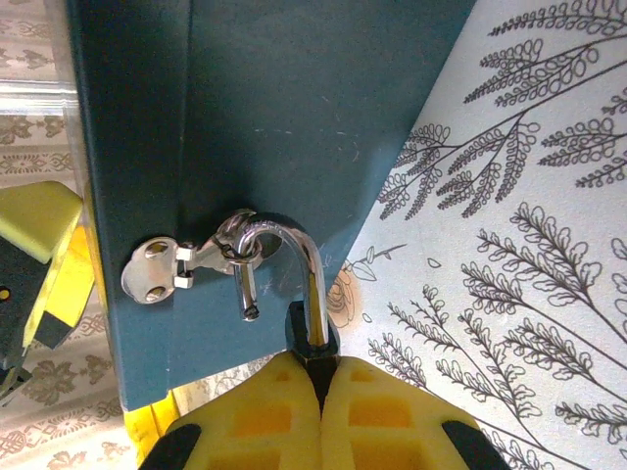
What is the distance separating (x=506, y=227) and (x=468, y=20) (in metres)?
0.046

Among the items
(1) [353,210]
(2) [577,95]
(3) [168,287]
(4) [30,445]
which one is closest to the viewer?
(2) [577,95]

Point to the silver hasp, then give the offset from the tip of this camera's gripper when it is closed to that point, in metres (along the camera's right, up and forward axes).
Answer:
[162,273], offset (-0.037, 0.026, -0.004)

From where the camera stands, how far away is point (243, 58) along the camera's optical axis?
0.066 metres

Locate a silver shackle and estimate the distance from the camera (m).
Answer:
(312, 279), 0.088 m

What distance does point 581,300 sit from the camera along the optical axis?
72mm

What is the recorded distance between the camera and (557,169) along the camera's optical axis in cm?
7.2

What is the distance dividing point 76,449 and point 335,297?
67.0cm

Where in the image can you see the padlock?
[312, 338]

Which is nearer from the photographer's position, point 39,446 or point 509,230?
point 509,230

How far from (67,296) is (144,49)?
8.96 inches

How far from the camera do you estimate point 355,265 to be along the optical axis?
131 mm

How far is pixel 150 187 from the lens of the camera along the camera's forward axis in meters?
0.073

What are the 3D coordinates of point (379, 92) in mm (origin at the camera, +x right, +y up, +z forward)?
(14, 33, 87)

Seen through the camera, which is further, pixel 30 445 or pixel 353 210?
pixel 30 445

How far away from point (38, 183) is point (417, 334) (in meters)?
0.154

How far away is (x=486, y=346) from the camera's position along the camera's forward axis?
91 millimetres

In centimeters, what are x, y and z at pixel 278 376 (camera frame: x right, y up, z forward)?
(-0.8, -3.0, 8.1)

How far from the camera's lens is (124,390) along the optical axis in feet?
0.408

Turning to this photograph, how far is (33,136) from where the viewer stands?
64.0cm
